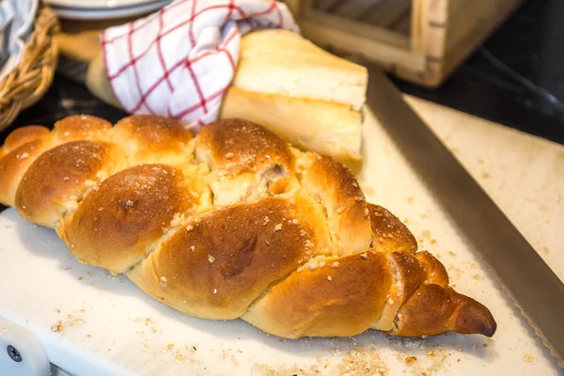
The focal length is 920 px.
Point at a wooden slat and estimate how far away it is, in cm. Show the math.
Pixel: (363, 46)
Endpoints: (301, 26), (424, 66)
Apparent size = √((424 - 301)² + (66 - 26)²) = 129 px
Physical size ≈ 11.0 cm
Distance from the camera = focal length × physical size / apparent size = 920 × 11.0 / 129 = 78.4 cm
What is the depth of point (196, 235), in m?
0.526
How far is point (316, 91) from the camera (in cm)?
63.6
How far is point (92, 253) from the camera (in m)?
0.548
